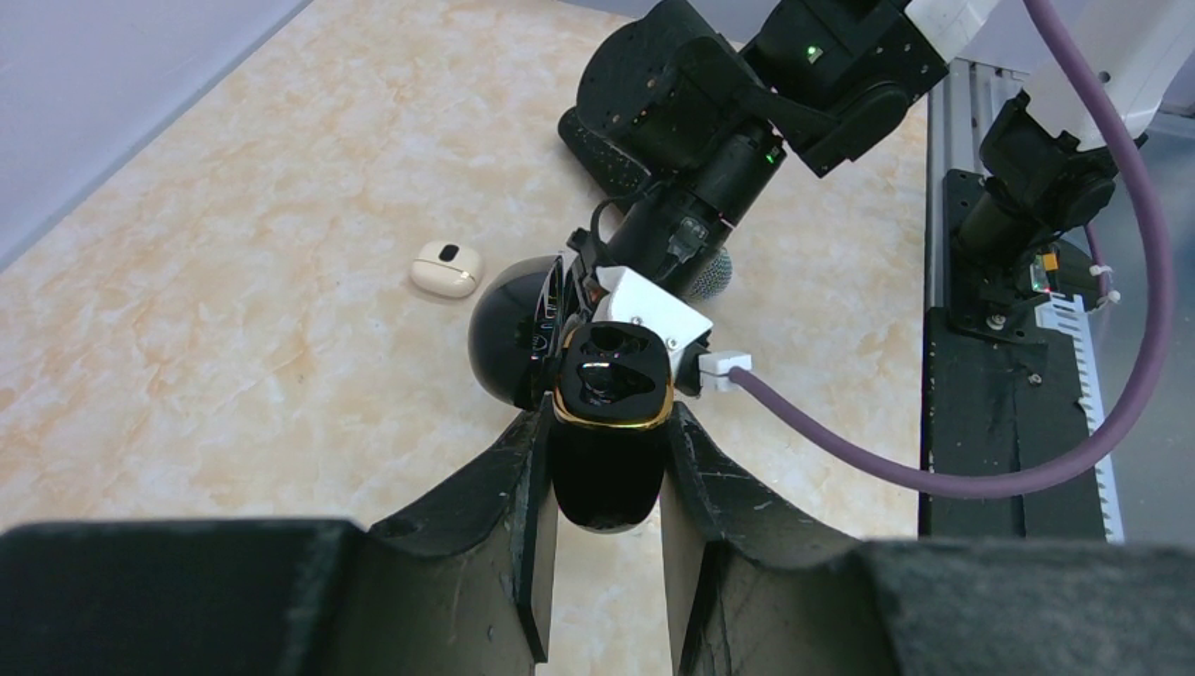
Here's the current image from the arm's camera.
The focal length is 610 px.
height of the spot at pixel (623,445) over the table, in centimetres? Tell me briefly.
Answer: Its height is 29.4 cm.
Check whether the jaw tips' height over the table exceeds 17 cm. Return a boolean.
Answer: true
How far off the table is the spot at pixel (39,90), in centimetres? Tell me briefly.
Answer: Its height is 6.7 cm.
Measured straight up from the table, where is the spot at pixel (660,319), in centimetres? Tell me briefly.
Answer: Its height is 16.4 cm.
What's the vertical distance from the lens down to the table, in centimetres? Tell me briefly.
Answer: It's 39.2 cm up.
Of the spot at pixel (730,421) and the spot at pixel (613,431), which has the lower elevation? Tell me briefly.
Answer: It's the spot at pixel (730,421).
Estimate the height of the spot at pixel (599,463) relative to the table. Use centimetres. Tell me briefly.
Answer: Its height is 29.0 cm.
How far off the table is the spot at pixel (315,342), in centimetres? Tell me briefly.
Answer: Its height is 0.0 cm.
